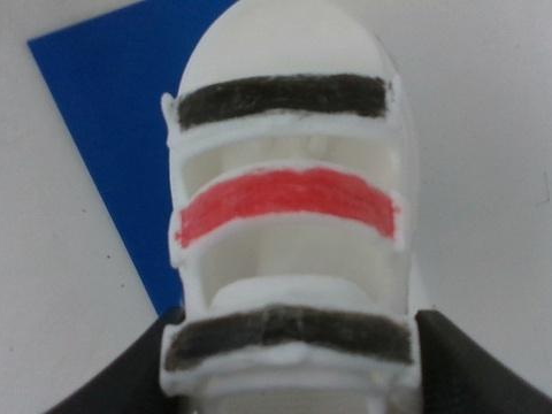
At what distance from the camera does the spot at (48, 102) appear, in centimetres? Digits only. 19.3
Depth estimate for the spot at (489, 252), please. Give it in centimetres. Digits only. 24.4
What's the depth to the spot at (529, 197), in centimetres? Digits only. 24.2
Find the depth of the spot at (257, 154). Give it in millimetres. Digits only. 102
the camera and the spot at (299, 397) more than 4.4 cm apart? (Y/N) Y.
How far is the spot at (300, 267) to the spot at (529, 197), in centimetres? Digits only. 18.4
